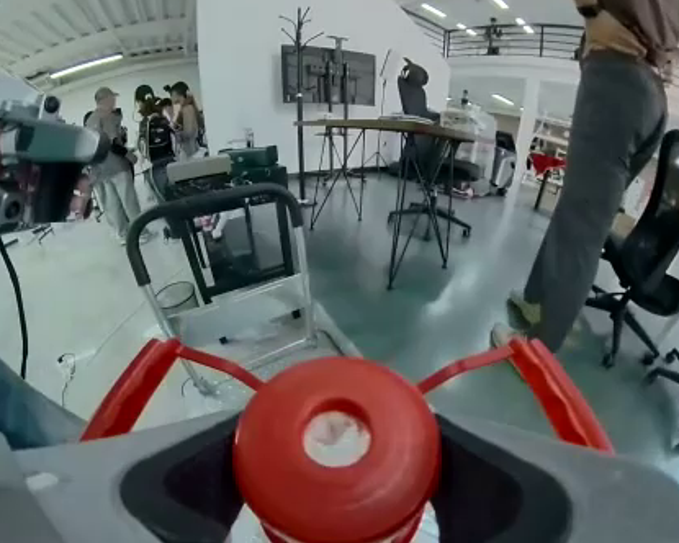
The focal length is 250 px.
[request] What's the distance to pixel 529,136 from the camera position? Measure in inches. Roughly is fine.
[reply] ~158 inches
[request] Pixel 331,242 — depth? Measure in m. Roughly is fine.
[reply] ~1.65 metres
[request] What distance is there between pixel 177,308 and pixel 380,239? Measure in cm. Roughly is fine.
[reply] ~131 centimetres
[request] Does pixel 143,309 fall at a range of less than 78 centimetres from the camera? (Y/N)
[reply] N
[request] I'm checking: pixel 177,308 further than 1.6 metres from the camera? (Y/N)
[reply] N
